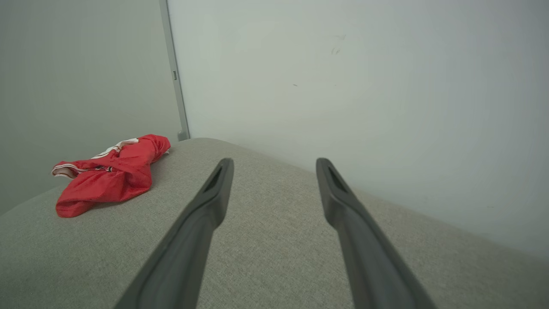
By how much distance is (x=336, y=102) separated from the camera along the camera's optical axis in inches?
21.05

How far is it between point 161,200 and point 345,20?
532mm

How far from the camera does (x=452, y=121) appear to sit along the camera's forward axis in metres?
0.406

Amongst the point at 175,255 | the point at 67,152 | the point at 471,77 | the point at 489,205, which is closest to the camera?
the point at 175,255

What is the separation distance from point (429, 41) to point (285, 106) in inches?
14.44

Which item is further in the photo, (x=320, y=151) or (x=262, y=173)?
(x=320, y=151)

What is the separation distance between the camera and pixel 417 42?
40.1cm

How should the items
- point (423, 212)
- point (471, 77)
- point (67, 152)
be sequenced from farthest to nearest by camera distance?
point (67, 152)
point (423, 212)
point (471, 77)

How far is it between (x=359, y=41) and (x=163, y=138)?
52.3 centimetres

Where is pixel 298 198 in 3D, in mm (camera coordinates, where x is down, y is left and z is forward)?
(82, -44, 375)

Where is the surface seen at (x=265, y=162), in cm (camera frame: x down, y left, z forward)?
(2.5, 1.9, 51.2)

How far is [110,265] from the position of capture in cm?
25.1

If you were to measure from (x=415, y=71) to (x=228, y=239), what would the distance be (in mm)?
471

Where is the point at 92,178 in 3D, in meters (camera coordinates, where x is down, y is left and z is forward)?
(0.050, 0.345, 0.387)

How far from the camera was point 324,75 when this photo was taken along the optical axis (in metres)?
0.534

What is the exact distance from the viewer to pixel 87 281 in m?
0.234

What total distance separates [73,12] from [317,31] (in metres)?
0.741

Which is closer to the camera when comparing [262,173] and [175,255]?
[175,255]

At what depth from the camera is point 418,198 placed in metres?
0.489

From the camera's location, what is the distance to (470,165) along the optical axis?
0.409 meters

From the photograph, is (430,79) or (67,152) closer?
(430,79)

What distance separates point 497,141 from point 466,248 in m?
0.230

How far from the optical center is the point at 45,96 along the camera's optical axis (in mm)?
612
